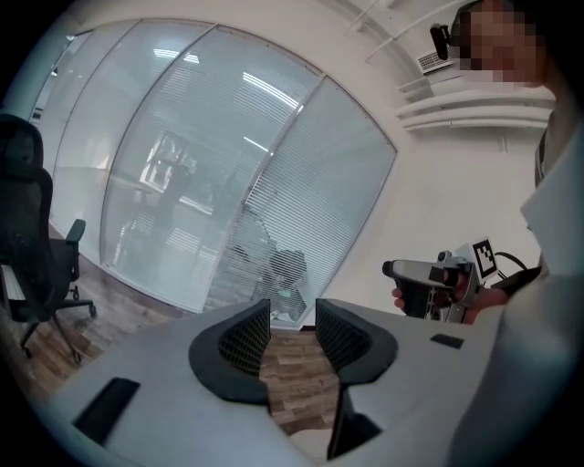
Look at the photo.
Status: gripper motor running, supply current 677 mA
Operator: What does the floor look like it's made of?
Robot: Wood or wood-look planks
Operator: How much distance separates the camera from the spot at pixel <257, 122> (cm)? Roughly is fine.
Robot: 78 cm
Operator: Which is closest to the camera between the spot at pixel <279, 246> and the spot at pixel <232, 137>?
Robot: the spot at pixel <232, 137>
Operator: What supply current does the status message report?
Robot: 677 mA
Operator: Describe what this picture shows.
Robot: A fisheye view of an office with glass partition walls, a black office chair on the left, and a person on the right holding a handheld device with a black-and-white marker on it, with gripper jaws in the foreground.
Operator: I need to know which of the spot at pixel <401, 263> and the spot at pixel <383, 120> is farther from the camera.
Robot: the spot at pixel <383, 120>
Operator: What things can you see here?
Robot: A black office chair, glass partitions with blinds, ceiling pipes, a person, a handheld device with a square marker, and gripper jaws.
